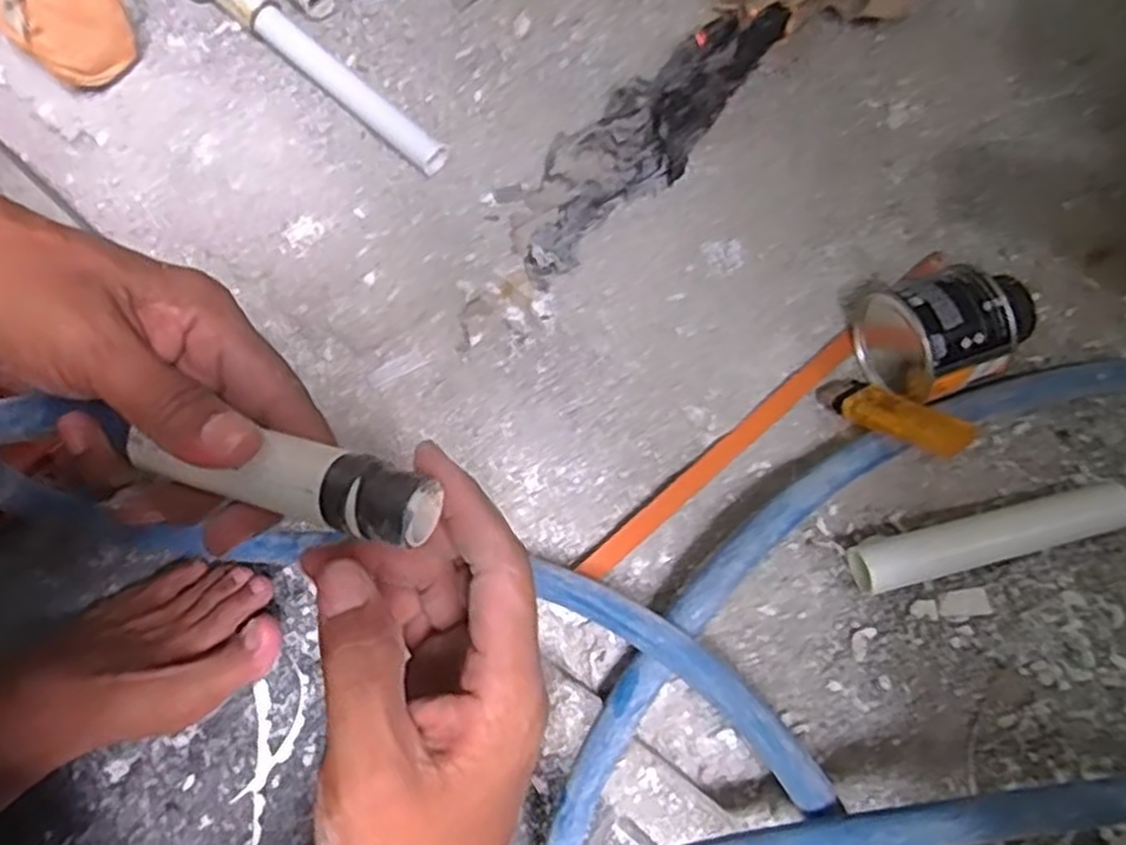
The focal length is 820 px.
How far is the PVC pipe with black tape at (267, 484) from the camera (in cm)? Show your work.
Opposite edges: (127, 433), (442, 514)
Real size ≈ 11.0 cm
Size in pixels = √((442 − 127)² + (514 − 433)²) = 325 px
Distance from the camera = focal length × real size ÷ size in pixels = 820 × 11.0 ÷ 325 = 27.8 cm
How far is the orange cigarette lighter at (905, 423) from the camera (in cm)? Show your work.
Opposite edges: (818, 387), (971, 444)
Real size ≈ 8.8 cm
Size in pixels = √((971 − 818)² + (444 − 387)²) = 163 px
Distance from the camera = focal length × real size ÷ size in pixels = 820 × 8.8 ÷ 163 = 44.3 cm
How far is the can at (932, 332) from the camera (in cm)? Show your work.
Opposite edges: (857, 361), (1033, 299)
Real size ≈ 10.3 cm
Size in pixels = √((1033 − 857)² + (361 − 299)²) = 187 px
Distance from the camera = focal length × real size ÷ size in pixels = 820 × 10.3 ÷ 187 = 45.2 cm
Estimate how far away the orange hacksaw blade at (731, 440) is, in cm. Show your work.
Opposite edges: (584, 576), (852, 335)
Real size ≈ 19.9 cm
Size in pixels = √((852 − 584)² + (576 − 335)²) = 360 px
Distance from the camera = focal length × real size ÷ size in pixels = 820 × 19.9 ÷ 360 = 45.3 cm
